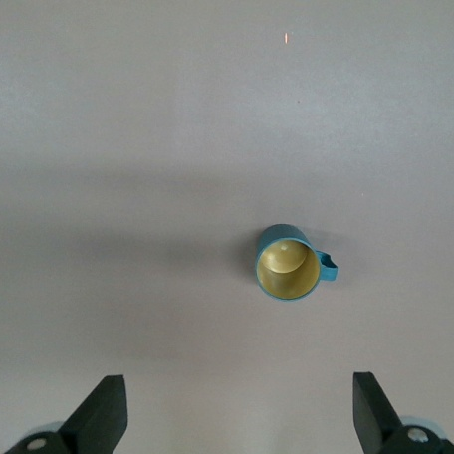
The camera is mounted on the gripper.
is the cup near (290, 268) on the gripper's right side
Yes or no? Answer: yes
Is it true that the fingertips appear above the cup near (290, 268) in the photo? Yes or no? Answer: no
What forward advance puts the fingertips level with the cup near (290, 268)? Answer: 397 mm
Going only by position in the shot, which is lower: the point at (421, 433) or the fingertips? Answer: the point at (421, 433)
